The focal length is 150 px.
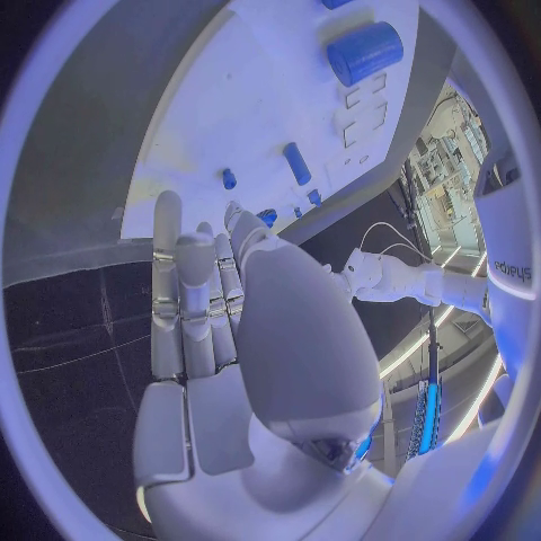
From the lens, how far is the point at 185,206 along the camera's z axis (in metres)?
0.176

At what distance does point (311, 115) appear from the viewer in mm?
128

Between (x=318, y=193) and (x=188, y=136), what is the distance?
10.00 inches

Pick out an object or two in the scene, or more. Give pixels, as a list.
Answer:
- cylinder [363,51]

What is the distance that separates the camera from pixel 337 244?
814 mm

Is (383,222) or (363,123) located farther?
(383,222)

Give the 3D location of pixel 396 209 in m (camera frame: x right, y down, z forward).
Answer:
(0.712, -0.264, 0.617)

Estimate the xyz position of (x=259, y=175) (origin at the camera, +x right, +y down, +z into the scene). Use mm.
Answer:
(-7, -102, 190)

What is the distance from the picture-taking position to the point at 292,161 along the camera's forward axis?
14.4 centimetres

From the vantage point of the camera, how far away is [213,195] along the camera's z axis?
186 mm

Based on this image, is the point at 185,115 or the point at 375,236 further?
the point at 375,236

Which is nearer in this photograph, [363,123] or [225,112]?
[225,112]

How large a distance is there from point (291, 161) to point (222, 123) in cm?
7.7

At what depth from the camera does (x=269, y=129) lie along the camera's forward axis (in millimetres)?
129

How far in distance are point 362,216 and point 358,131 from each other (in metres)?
0.711

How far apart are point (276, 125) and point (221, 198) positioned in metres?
0.110

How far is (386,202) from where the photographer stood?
63.7 cm

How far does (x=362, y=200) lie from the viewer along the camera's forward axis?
571 mm
